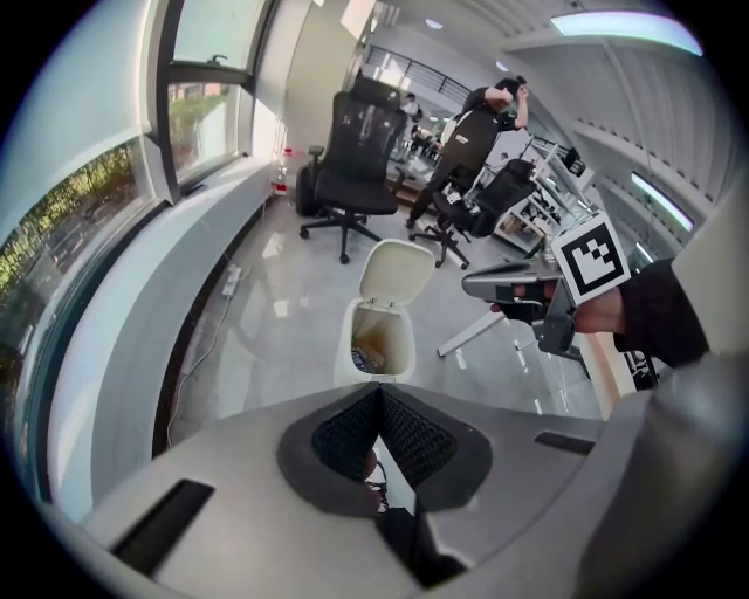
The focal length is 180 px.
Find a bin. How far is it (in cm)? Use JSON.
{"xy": [376, 331], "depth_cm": 69.6}
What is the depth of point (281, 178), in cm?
111.7
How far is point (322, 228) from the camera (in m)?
1.32
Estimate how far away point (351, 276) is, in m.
1.12
